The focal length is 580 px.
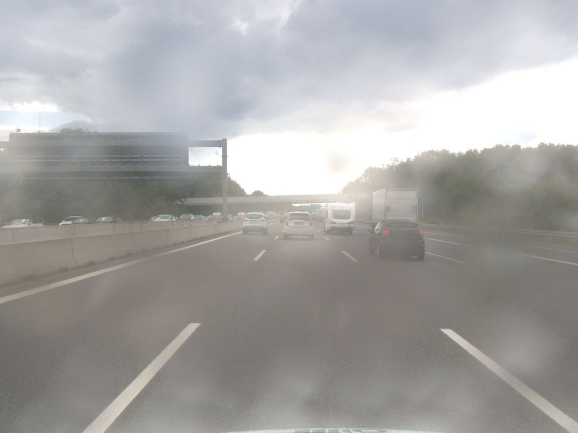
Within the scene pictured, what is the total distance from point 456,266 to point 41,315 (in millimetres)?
12847

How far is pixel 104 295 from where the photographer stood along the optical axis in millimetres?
11045

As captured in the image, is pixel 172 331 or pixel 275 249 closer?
pixel 172 331

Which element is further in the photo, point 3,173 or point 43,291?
point 3,173

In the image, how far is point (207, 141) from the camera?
69187mm

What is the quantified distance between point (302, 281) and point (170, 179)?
5860 centimetres

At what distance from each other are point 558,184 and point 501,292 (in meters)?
66.1

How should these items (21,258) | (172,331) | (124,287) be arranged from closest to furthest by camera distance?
(172,331) < (124,287) < (21,258)

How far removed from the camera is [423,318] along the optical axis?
8866mm

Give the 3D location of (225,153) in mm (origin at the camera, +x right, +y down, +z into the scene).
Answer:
(-7444, -7053, 69046)

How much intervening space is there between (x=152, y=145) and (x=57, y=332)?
63.8m

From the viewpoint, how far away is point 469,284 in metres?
13.3

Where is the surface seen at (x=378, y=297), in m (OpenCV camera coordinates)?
(1.68, 1.46, 10.98)

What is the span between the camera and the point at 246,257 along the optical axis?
21241 mm

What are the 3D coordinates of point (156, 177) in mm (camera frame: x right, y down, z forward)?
(-15846, -4473, 70356)

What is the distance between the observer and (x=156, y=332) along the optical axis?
298 inches

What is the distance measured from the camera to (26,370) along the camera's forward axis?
18.8 feet

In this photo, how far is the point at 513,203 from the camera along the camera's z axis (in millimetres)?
77148

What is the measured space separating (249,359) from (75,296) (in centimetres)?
587

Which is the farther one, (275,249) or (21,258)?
(275,249)

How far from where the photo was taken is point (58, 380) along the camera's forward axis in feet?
18.2

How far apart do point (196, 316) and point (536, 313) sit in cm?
540

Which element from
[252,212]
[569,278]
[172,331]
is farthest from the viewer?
[252,212]
